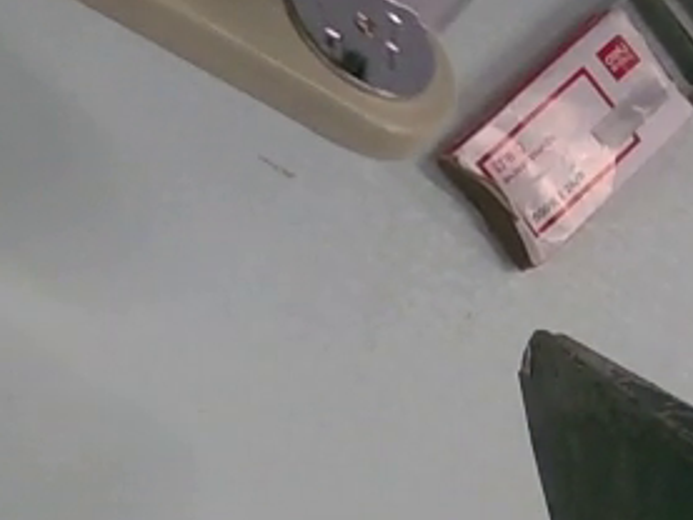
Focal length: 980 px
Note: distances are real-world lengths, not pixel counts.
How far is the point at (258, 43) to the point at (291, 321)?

It comes to 12.0 cm.

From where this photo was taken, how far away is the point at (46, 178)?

Approximately 23.5 cm.

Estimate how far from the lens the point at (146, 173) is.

About 24.4 cm.

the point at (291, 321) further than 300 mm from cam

no

